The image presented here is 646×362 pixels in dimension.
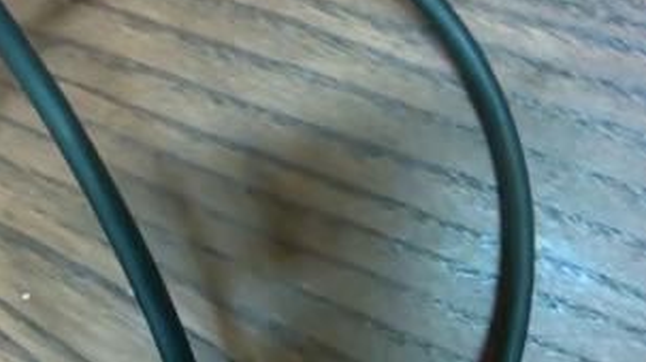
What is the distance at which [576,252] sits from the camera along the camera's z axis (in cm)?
11.3

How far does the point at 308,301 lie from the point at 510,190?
0.119ft

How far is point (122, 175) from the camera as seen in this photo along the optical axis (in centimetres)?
11.6

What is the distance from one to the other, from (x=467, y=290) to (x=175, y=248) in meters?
0.048

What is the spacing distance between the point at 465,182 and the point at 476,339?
2.5 cm

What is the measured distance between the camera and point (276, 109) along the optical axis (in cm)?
11.7

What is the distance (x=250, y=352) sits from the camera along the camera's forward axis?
112 mm

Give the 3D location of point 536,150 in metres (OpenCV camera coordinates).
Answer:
(0.033, -0.005, 0.115)

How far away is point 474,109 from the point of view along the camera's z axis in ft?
0.382

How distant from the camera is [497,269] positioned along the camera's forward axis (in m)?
0.113

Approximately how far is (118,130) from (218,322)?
1.47 inches

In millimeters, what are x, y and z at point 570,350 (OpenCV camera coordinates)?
(38, 26, 111)

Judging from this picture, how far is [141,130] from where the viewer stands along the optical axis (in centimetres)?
11.7

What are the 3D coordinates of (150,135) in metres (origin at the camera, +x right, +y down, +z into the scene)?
(-0.030, -0.008, 0.117)

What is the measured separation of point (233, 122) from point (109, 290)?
0.117 feet

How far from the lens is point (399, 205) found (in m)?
0.115

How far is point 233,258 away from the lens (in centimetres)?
11.4
